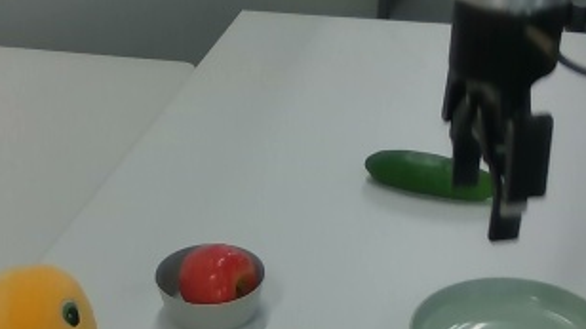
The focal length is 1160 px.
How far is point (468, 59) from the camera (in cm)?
80.3
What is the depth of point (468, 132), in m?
0.908
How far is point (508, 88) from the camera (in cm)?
80.1
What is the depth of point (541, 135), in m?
0.788
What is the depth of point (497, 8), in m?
0.779
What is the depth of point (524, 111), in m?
0.804
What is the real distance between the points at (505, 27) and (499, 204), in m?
0.128
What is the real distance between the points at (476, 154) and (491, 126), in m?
0.092
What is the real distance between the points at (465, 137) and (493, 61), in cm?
12.2
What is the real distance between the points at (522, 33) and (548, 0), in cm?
3.2
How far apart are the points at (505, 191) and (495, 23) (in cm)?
11.4
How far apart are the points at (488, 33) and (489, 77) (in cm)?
3.1
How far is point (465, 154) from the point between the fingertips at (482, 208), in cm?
5.0
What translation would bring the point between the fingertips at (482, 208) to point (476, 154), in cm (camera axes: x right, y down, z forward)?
0.2, -4.4, 2.3
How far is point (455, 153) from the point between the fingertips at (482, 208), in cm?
5.2
